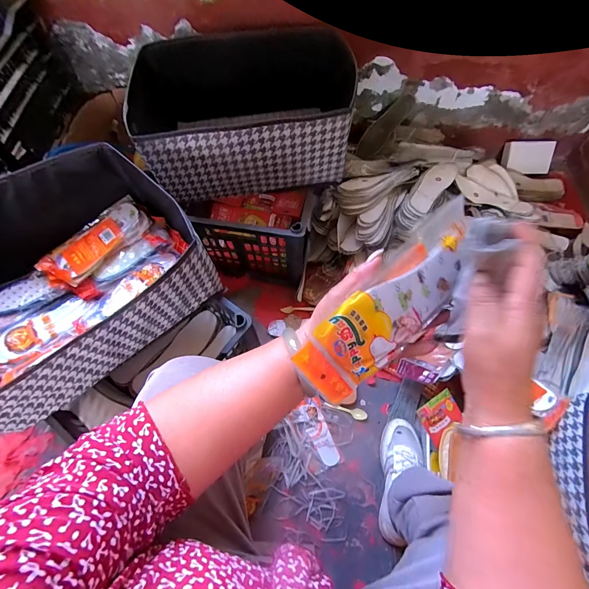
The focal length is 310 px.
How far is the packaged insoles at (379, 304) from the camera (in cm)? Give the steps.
Endpoints: (465, 215), (300, 380)
Physical size ≈ 22.5 cm
Size in the image = √((465 − 300)² + (380 − 215)²) = 233 px
Depth = focal length × physical size / size in the image = 310 × 22.5 / 233 = 29.9 cm
